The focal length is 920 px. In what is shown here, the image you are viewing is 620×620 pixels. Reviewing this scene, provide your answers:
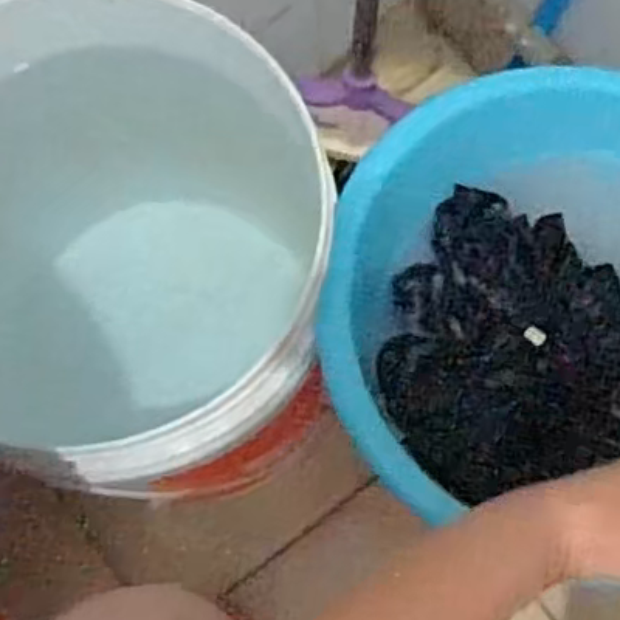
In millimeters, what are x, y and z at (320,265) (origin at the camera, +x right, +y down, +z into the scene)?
(7, -25, 564)

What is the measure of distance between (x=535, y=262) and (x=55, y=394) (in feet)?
1.329

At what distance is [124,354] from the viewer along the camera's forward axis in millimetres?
803

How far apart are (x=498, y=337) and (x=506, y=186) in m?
0.106

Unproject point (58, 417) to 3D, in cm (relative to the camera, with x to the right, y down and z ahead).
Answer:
(-20.7, 9.2, 77.6)

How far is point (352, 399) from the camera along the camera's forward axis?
1.774ft

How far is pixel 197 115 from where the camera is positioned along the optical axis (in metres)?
0.789

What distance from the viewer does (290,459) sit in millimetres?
865

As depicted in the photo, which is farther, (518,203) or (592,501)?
(518,203)

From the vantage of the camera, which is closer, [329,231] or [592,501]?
[592,501]

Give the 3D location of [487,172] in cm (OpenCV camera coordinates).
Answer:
(12.4, -9.3, 64.9)

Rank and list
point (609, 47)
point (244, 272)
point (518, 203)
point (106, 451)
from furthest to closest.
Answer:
point (244, 272)
point (609, 47)
point (518, 203)
point (106, 451)

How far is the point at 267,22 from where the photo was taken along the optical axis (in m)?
0.851

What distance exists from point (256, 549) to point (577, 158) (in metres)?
0.464

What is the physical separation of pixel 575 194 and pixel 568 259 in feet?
0.144

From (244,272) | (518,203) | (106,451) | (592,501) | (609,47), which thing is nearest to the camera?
(592,501)

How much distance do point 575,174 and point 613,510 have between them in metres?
0.327

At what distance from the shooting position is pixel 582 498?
14.31 inches

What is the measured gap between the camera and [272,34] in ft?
2.837

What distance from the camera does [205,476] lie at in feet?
2.791

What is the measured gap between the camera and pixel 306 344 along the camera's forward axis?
0.580 metres

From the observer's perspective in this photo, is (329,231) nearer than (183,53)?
Yes

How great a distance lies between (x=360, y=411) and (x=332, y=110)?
375mm
